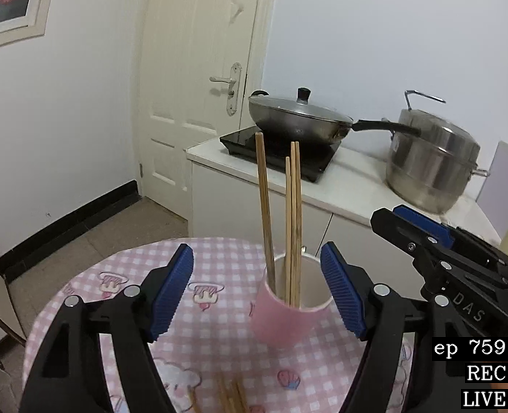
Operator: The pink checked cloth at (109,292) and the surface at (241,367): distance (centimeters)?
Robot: about 21.3 centimeters
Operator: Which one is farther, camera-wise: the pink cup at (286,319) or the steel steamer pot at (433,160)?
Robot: the steel steamer pot
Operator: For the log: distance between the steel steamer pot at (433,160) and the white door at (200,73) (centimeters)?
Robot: about 104.6 centimeters
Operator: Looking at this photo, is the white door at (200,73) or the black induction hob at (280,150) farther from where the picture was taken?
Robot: the white door
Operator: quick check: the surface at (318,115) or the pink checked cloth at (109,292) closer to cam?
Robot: the pink checked cloth at (109,292)
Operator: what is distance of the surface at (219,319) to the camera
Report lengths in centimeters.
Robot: about 27.6 centimeters
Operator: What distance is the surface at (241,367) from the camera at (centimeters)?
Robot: about 22.1 centimeters
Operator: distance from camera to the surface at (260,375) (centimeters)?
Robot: about 21.4 centimeters
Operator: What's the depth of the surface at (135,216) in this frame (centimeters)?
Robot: about 145.0 centimeters
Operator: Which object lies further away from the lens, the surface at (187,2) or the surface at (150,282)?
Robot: the surface at (187,2)
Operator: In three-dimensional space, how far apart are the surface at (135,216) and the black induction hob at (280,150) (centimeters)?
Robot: about 129.4 centimeters
